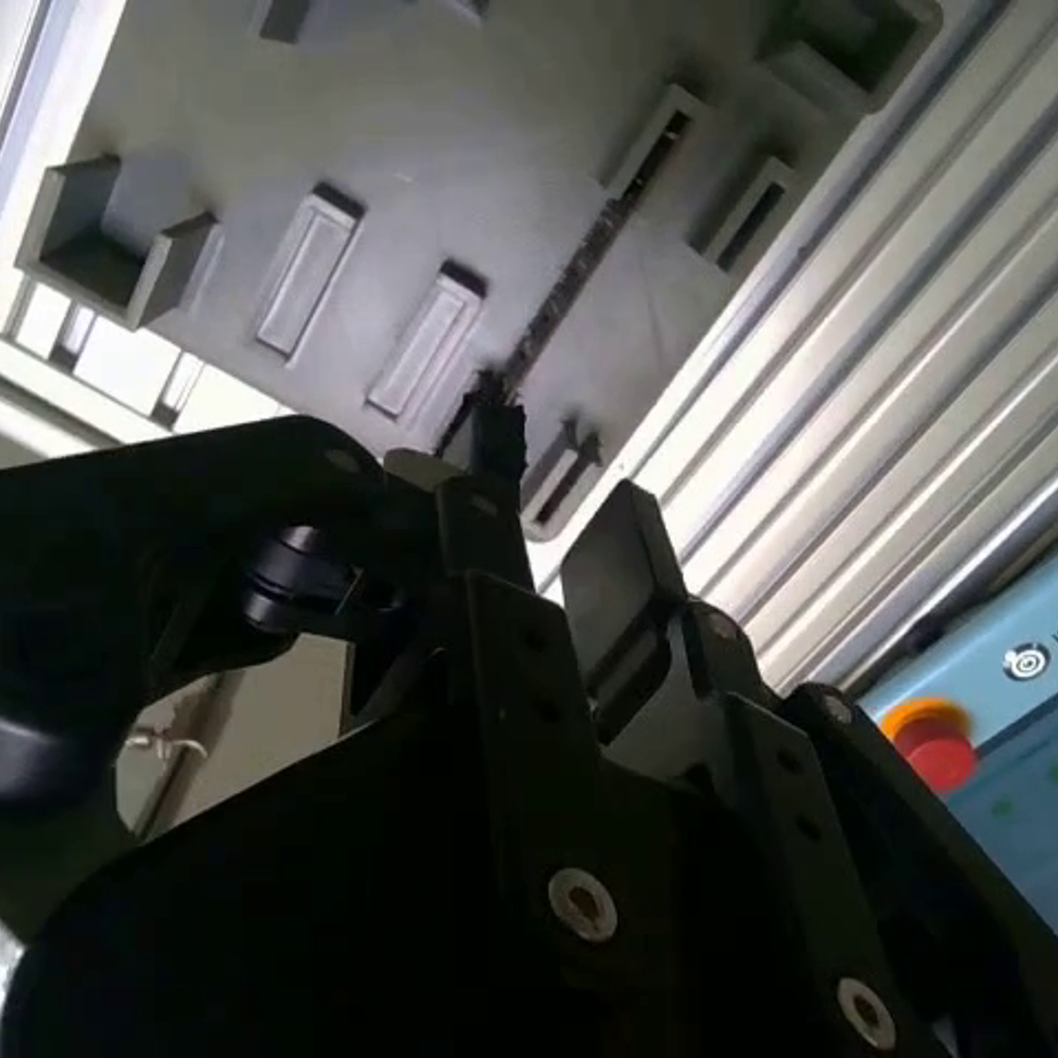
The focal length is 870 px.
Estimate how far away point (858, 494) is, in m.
0.338
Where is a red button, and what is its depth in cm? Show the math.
Pixel: (933, 743)
Edge pixels: (910, 718), (964, 779)
Apparent size = √((964 − 910)² + (779 − 718)²) = 81 px
Physical size ≈ 3.0 cm
Depth = focal length × physical size ÷ apparent size = 870 × 3.0 ÷ 81 = 32.2 cm
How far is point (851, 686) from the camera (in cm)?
37.7
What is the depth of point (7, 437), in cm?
33.0
